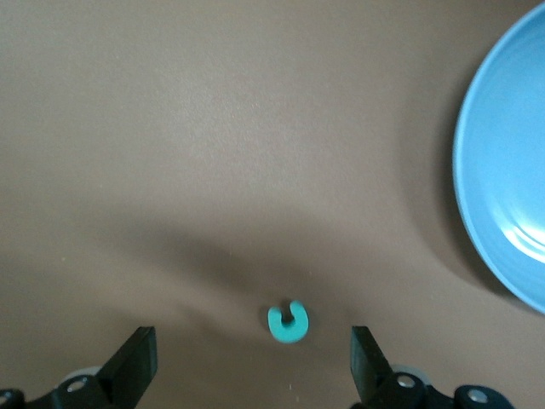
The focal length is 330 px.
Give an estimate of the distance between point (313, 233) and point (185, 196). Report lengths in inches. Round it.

3

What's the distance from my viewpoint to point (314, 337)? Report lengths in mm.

213

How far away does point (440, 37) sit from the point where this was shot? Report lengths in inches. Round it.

8

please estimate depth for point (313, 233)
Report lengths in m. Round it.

0.21

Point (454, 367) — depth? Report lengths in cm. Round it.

22

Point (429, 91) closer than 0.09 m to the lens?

no

